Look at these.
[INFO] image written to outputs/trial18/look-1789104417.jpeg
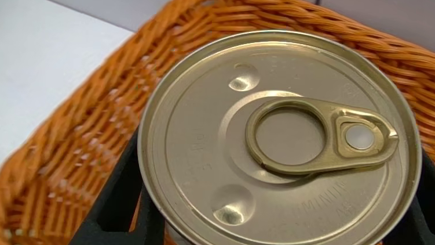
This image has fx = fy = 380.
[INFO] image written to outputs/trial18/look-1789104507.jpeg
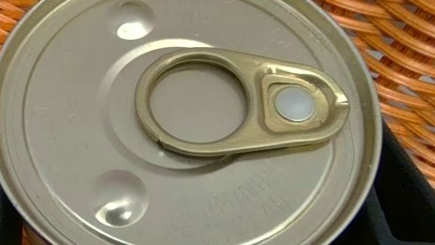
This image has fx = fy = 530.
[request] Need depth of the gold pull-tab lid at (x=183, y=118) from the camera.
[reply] 9.0 cm
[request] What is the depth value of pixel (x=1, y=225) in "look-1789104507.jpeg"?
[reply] 7.9 cm
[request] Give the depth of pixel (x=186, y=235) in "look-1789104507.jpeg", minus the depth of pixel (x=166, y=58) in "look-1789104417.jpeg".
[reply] -13.7 cm
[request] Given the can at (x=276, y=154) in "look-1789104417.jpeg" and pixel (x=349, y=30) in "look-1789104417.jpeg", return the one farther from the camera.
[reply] Pixel (x=349, y=30) in "look-1789104417.jpeg"
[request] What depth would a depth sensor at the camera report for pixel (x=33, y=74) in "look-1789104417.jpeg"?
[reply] 31.9 cm
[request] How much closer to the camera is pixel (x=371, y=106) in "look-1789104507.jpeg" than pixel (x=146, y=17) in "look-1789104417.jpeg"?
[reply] 21.7 cm
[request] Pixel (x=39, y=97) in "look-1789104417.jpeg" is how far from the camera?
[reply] 30.5 cm
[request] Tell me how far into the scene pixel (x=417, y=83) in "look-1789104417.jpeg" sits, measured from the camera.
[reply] 19.7 cm
